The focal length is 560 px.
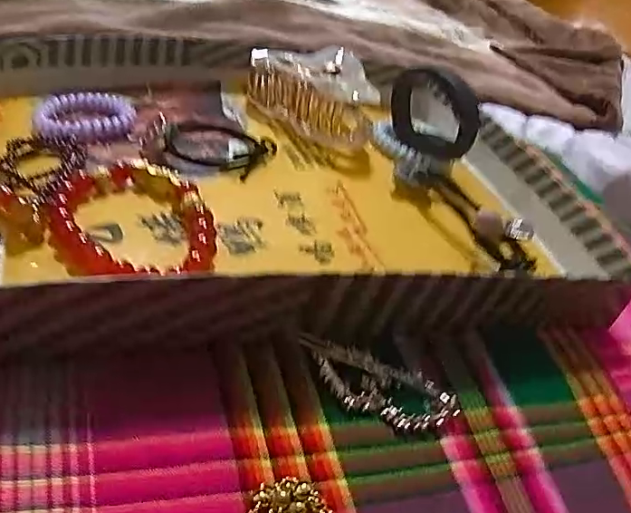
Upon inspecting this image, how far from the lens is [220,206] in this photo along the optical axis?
9.20 inches

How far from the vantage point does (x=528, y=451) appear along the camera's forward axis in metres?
0.176

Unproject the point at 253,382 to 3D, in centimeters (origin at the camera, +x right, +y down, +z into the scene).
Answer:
(-1.9, 3.9, 16.8)

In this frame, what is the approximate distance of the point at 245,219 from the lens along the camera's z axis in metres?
0.231

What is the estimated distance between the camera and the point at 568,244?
0.935 ft

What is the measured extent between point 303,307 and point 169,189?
9.2 centimetres

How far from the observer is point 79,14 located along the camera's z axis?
2.005 ft

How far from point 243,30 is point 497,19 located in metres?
1.007

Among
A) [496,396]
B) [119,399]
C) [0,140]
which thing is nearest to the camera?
[119,399]

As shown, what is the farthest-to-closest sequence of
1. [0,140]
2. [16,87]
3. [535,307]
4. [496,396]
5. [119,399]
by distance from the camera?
1. [16,87]
2. [0,140]
3. [535,307]
4. [496,396]
5. [119,399]

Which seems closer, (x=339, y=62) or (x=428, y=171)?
(x=428, y=171)

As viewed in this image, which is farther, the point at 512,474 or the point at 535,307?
the point at 535,307

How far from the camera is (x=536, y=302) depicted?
212mm

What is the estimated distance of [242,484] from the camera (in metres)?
0.138

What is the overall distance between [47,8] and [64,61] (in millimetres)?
420

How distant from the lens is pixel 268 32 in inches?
27.20

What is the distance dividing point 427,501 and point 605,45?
54.48 inches

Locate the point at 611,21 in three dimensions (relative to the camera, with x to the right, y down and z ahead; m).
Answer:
(0.981, -0.838, 1.556)

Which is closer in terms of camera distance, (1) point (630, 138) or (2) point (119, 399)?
(2) point (119, 399)

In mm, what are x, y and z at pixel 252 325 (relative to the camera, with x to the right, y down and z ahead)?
(-19, 21, 169)

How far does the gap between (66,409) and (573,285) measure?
194mm

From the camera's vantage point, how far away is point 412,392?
18.2 centimetres

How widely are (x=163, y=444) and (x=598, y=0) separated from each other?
203.8 cm
